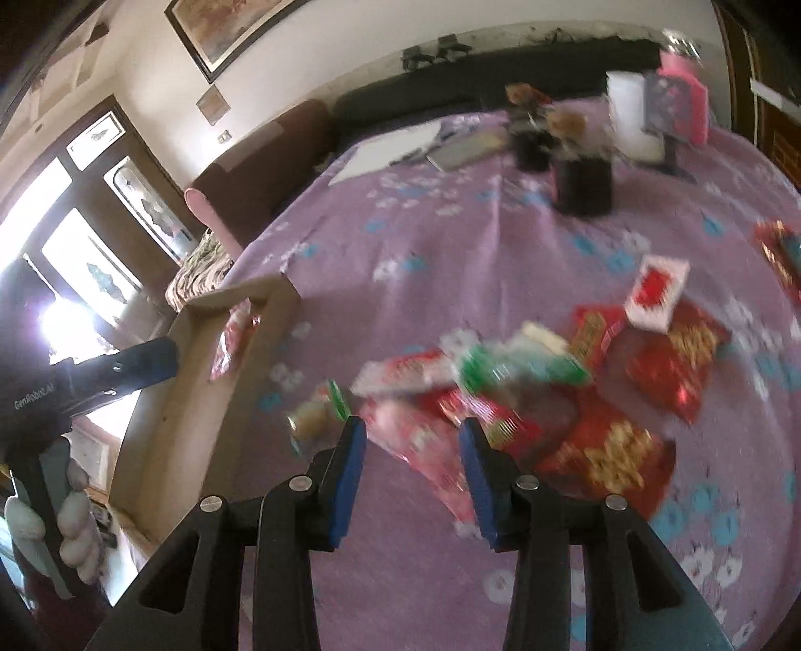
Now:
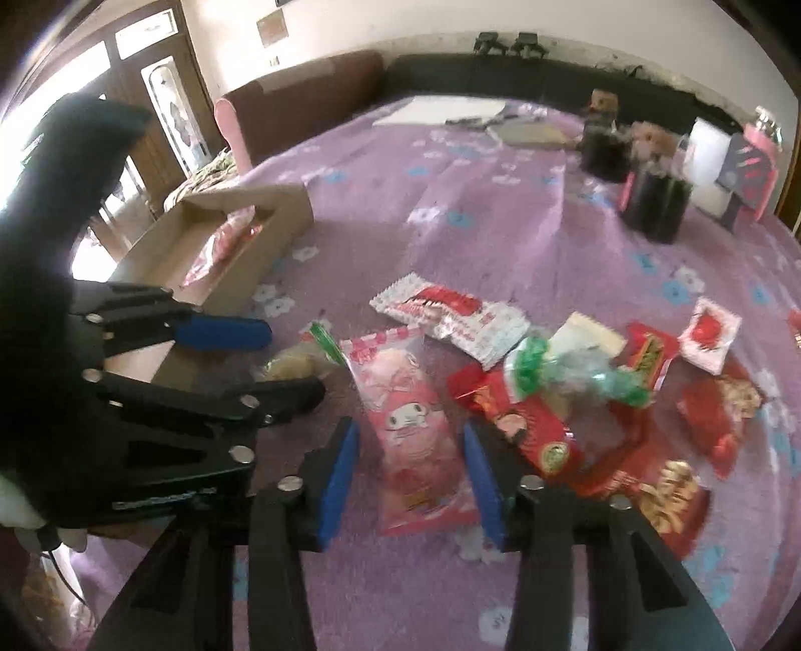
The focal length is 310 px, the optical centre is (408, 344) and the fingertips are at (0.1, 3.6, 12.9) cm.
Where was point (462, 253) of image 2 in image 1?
[422, 296]
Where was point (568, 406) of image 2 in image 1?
[519, 398]
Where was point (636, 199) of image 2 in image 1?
[563, 188]
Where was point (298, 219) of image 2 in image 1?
[287, 303]
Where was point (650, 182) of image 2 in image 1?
[569, 168]
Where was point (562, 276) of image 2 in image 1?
[506, 290]
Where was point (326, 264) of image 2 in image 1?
[319, 335]
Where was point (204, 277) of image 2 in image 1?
[226, 371]
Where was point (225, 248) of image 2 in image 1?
[236, 342]
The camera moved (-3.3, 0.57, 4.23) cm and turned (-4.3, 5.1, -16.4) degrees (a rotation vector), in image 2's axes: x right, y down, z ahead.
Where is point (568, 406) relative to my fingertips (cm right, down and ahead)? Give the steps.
Match in image 1: (519, 398)
Lens distortion: too large to triangulate
Estimated depth ~ 11.6 cm
Right of the camera ~ 6.8 cm
Down from the camera ~ 2.6 cm
Offset = (right, down, depth) - fingertips = (6.8, 2.6, 11.6) - (0.1, 3.6, 12.9) = (6.7, -1.0, -1.3) cm
Between the fingers? no
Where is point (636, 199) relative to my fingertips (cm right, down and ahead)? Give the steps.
Match in image 1: (563, 188)
Lens distortion: too large to triangulate
Estimated depth ~ 16.9 cm
Right of the camera ~ 17.5 cm
Down from the camera ~ -11.1 cm
Offset = (right, down, depth) - fingertips = (17.5, -11.1, 16.9) - (0.1, 3.6, 12.9) = (17.4, -14.7, 4.0) cm
Between the fingers? no
